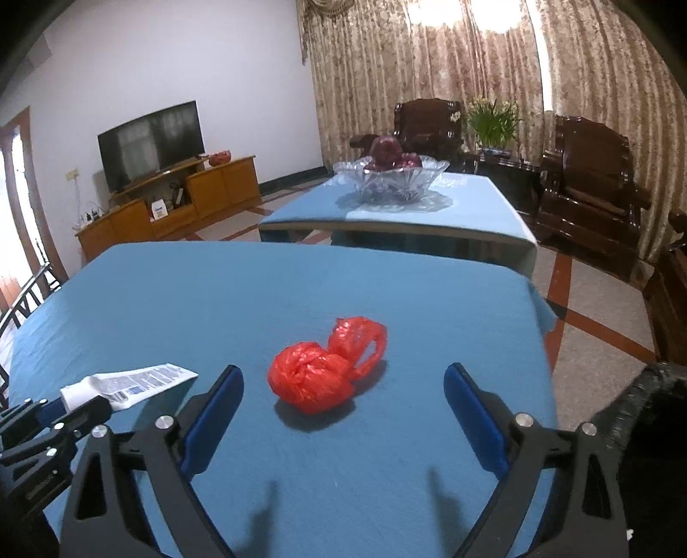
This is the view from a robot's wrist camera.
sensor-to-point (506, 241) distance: 392 mm
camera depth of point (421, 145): 1752 mm
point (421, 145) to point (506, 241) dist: 1742 mm
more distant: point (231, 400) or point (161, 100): Point (161, 100)
